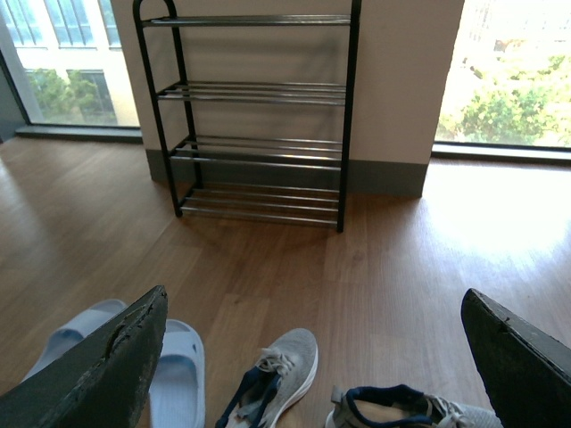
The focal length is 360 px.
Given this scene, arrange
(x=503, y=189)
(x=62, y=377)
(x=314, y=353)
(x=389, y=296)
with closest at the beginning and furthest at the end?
(x=62, y=377) < (x=314, y=353) < (x=389, y=296) < (x=503, y=189)

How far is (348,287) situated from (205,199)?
1.801 ft

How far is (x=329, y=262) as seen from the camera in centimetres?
88.0

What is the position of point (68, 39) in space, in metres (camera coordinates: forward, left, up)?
(1.536, 0.948, 0.780)

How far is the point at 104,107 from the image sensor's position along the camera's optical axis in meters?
1.66

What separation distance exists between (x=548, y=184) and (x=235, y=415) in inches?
50.23

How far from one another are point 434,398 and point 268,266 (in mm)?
460

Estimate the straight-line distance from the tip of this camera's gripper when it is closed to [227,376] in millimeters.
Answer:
599

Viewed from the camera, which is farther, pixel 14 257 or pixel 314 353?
pixel 14 257

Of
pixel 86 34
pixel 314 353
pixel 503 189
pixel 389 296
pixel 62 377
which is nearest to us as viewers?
pixel 62 377

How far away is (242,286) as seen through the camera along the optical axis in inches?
32.00

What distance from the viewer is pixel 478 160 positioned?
1.36m

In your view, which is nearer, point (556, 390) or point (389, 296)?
point (556, 390)

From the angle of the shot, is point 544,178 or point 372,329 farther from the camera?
point 544,178

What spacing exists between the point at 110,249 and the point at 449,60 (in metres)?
1.00

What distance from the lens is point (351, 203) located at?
3.666 ft

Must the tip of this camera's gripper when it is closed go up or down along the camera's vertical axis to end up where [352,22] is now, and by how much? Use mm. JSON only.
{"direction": "up", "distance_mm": 413}

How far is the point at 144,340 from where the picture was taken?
83 mm

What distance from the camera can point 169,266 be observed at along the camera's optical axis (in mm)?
874

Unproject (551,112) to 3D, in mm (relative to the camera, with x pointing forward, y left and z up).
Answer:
(1330, -1007, 399)

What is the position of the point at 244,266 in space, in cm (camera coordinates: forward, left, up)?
(87.1, 10.1, -11.8)

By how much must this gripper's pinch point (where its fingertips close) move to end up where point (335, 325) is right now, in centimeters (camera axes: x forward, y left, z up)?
(62.1, -9.3, -19.5)

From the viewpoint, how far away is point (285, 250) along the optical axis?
92.1 cm

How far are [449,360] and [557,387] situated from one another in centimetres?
68.3

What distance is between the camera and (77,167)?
4.431ft

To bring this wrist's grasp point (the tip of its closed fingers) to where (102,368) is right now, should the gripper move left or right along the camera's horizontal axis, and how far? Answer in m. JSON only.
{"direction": "left", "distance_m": 0.043}

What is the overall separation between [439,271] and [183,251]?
641mm
